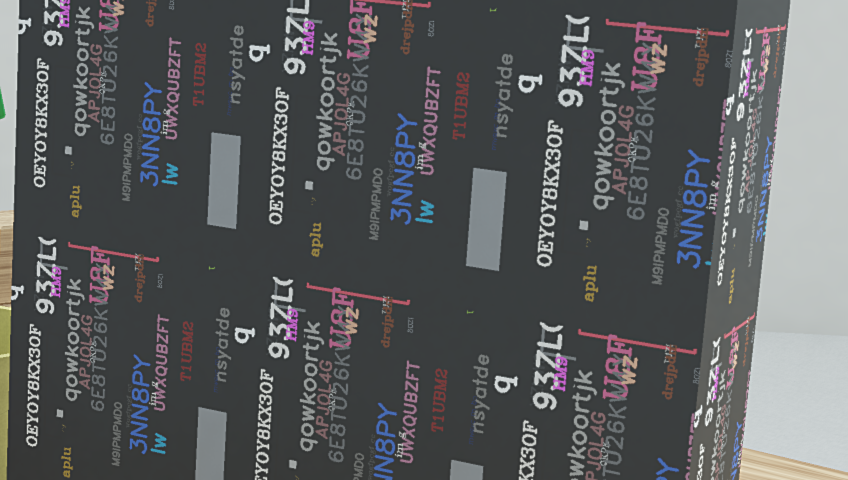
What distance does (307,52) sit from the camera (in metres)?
0.484

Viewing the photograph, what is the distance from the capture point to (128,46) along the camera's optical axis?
50.8 cm

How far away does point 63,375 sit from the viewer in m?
0.534

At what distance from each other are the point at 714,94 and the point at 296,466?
162 millimetres

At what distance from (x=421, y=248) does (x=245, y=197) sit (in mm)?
56

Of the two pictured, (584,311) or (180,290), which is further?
(180,290)

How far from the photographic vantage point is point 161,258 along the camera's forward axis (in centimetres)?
51.3

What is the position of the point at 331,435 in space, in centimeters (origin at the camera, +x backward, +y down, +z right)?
(-49.8, 5.5, -2.6)

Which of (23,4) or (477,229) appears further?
(23,4)

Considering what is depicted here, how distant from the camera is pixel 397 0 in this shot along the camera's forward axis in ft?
1.542

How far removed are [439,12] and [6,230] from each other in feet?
1.892

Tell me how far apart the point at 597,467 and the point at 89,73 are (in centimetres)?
18.6

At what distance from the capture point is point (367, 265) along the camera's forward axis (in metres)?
0.485

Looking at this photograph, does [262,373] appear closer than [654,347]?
No

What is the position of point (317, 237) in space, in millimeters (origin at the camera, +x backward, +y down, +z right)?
(-490, -1, -30)

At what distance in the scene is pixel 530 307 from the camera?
46.7cm

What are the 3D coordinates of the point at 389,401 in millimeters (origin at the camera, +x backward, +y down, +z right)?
(-488, 45, -10)

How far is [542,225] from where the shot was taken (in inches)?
18.18

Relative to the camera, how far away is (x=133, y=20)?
506mm

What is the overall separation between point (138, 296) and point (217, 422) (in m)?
0.044

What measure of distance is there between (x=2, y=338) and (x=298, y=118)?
0.222 m
